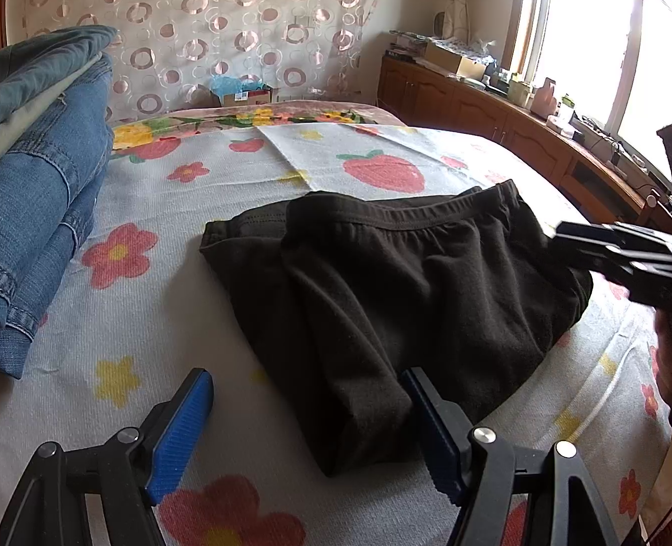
> Where along the depth axis is the flowered bedspread near (62, 391), counting from the camera in centimeters? Tell me briefly.
9.6 cm or so.
> Which is closer to where the photo was taken from, the surface at (389, 141) or the surface at (161, 338)? Answer in a sentence.
I'd say the surface at (161, 338).
> does the surface at (359, 263) sit closer to the lens than the surface at (414, 171) does
Yes
> Which is at less depth: the surface at (471, 103) or the surface at (239, 366)? Answer in a sentence.
The surface at (239, 366) is nearer the lens.
> Work out how far the surface at (439, 536) is from the camera's viewpoint. (in centimeters) Tell me briefly.
8.5 cm.
> Estimate the distance that separates the surface at (471, 103) and the flowered bedspread near (62, 391). (in centimeters) Tell me briefly.
Roughly 188.4 cm.
